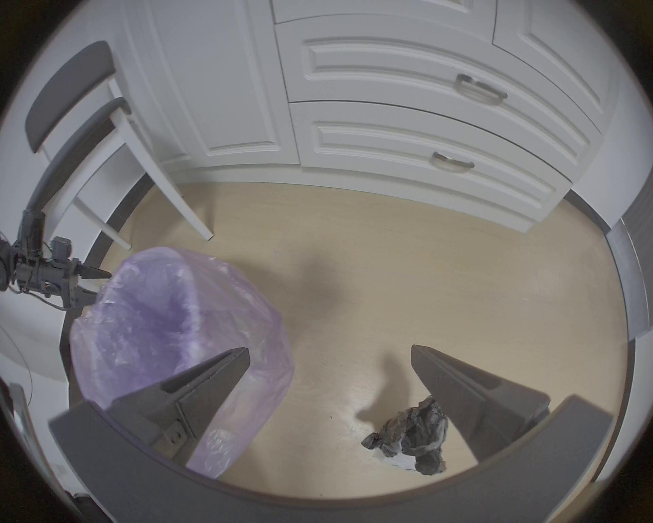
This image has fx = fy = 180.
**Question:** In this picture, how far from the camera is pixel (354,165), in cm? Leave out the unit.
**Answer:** 43.5

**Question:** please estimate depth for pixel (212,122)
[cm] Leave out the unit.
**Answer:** 37.6

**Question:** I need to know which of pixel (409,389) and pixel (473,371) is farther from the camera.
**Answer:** pixel (409,389)

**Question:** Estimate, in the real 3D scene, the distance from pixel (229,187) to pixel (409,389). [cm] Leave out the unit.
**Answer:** 81.4

